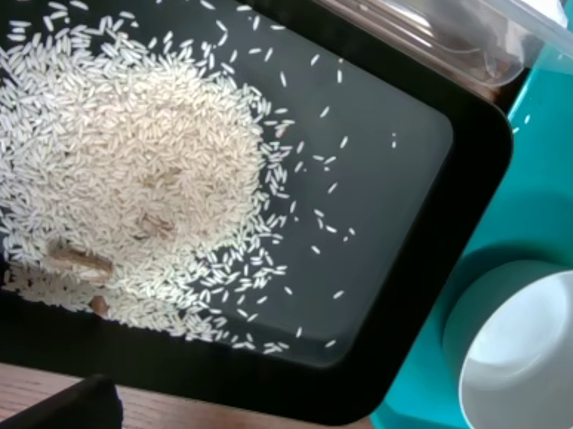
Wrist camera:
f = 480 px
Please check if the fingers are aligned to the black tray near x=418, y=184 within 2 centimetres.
No.
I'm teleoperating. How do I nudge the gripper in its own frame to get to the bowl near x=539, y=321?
Right 12.7 centimetres; down 12.6 centimetres; forward 19.6 centimetres.
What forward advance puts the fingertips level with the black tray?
~18.5 centimetres.
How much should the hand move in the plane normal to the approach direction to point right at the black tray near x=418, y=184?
Right 3.7 centimetres; down 2.3 centimetres.
